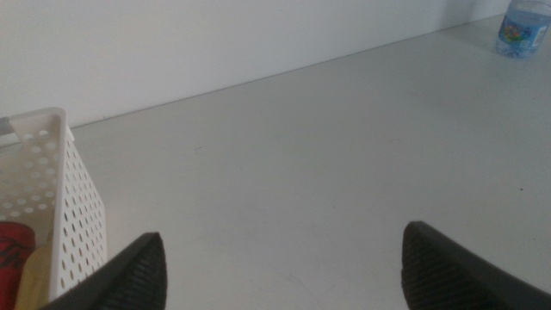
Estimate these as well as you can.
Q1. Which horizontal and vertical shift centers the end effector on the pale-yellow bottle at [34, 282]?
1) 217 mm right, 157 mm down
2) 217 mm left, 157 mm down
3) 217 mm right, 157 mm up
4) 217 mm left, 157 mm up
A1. 2

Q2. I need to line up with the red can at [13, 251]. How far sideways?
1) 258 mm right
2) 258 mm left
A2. 2

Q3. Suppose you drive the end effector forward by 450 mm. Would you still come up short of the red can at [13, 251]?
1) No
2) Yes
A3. 1

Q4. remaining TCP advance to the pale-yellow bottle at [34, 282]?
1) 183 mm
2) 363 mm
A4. 1

